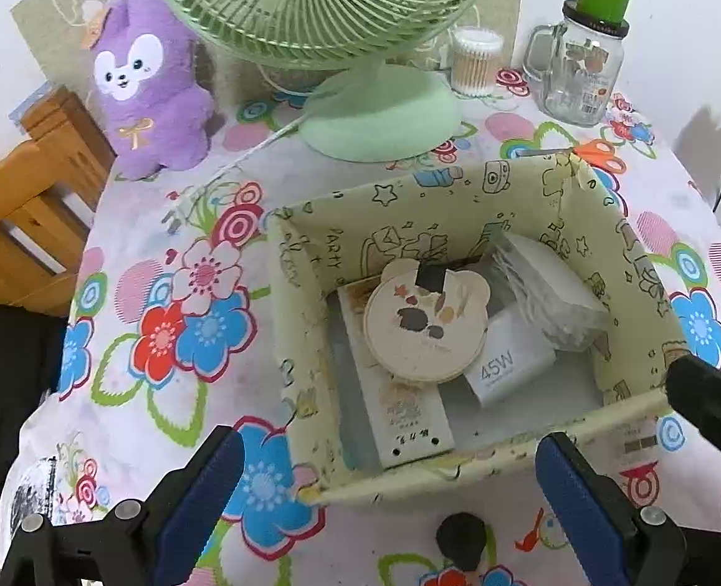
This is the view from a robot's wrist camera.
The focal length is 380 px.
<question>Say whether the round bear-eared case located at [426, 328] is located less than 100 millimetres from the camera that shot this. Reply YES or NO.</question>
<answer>NO</answer>
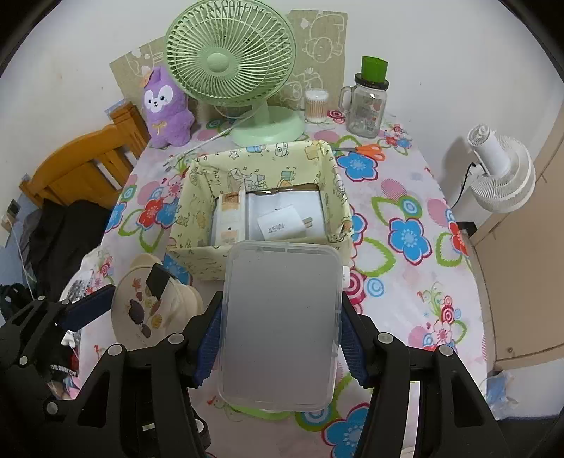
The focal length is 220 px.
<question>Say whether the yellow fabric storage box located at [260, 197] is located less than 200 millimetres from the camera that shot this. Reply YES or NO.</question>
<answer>NO</answer>
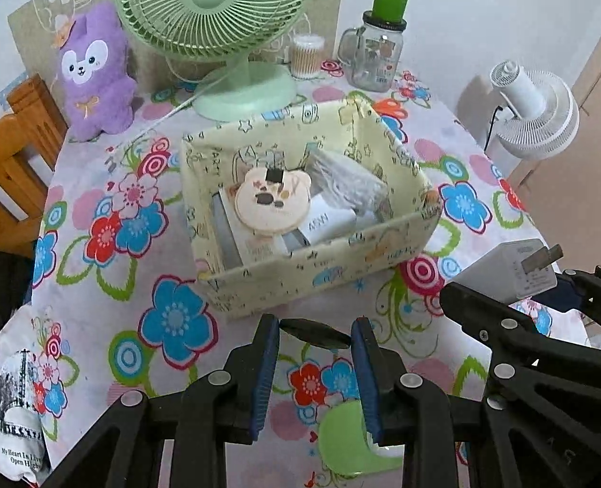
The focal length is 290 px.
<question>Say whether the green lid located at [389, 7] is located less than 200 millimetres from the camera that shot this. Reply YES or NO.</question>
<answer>NO</answer>
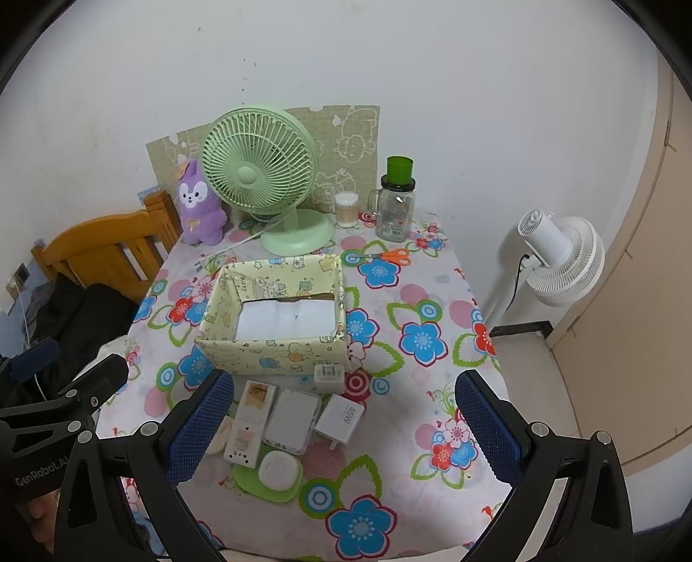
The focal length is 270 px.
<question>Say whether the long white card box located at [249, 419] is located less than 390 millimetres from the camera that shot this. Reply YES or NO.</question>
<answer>YES</answer>
